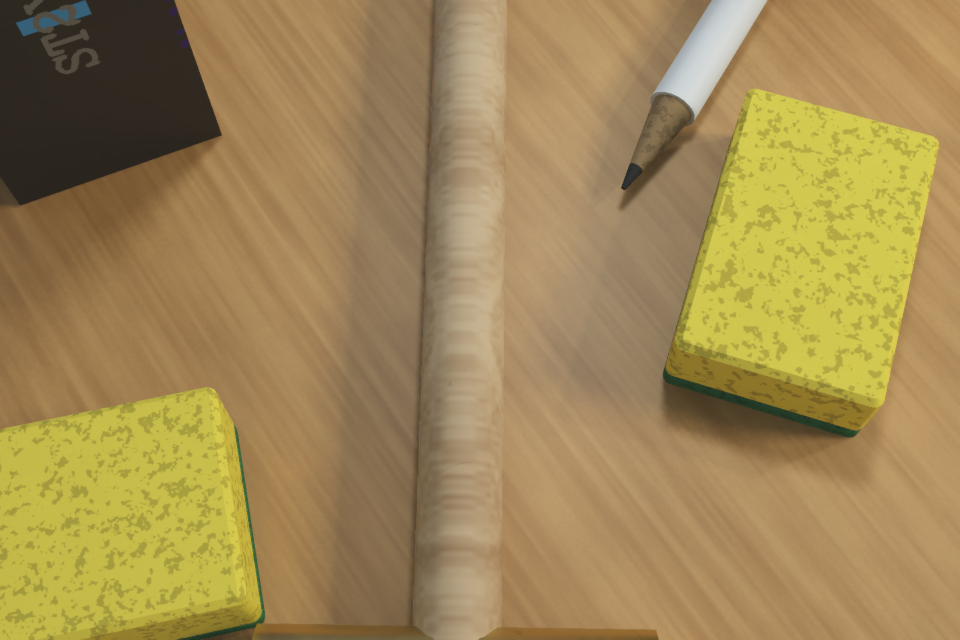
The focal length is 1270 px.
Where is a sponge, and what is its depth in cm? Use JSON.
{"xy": [804, 264], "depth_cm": 38.0}
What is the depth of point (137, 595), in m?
0.336
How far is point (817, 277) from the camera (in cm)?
37.9
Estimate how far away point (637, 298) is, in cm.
41.0
